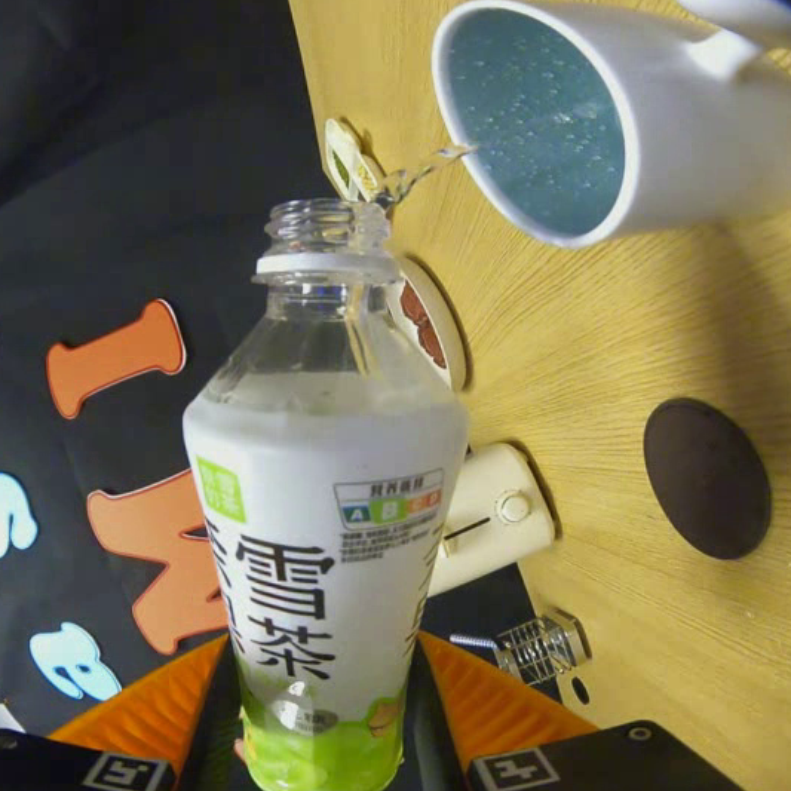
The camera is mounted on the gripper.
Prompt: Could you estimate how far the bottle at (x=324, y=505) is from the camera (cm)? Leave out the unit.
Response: 8.2

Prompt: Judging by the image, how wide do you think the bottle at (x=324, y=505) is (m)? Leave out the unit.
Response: 0.050

